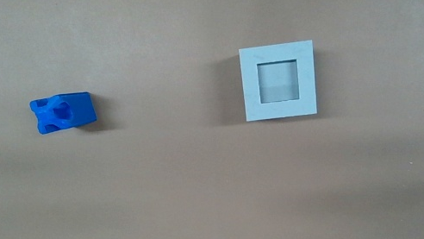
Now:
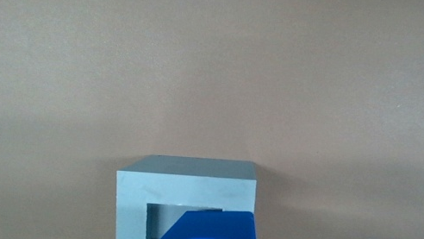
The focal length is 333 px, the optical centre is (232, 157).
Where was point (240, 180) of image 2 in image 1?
[303, 41]
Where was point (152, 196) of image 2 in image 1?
[259, 59]
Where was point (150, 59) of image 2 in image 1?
out of view
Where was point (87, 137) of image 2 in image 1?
[202, 50]
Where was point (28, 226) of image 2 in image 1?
[174, 113]
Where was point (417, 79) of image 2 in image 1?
out of view
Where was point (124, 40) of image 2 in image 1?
out of view
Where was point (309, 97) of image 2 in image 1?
out of view
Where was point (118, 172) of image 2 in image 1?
[239, 50]
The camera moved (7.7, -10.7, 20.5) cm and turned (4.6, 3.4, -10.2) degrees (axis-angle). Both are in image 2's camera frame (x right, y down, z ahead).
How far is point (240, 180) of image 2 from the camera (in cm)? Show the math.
In image 1: (303, 41)
Lens distortion: small
With the camera's turn undone = (303, 41) rotated by (-4.6, -3.4, 10.2) degrees = (298, 83)
Shift in y = 83 - 180 = -97 px
Pixels from centre = 83 - 157 = -74 px
Depth = (focal length * move down - pixels from centre * move ahead) / shift = (333 * (-10.7) - (-74) * 20.5) / (-97) = (-3563.1 - (-1517)) / (-97) = -2046.1 / (-97) = 21.1 cm
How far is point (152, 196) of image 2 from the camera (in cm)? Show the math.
In image 1: (259, 59)
Lens distortion: small
With the camera's turn undone = (259, 59) rotated by (-4.6, -3.4, 10.2) degrees = (253, 92)
Shift in y = 92 - 196 = -104 px
Pixels from centre = 92 - 157 = -65 px
Depth = (focal length * move down - pixels from centre * move ahead) / shift = (333 * (-10.7) - (-65) * 20.5) / (-104) = (-3563.1 - (-1332.5)) / (-104) = -2230.6 / (-104) = 21.4 cm
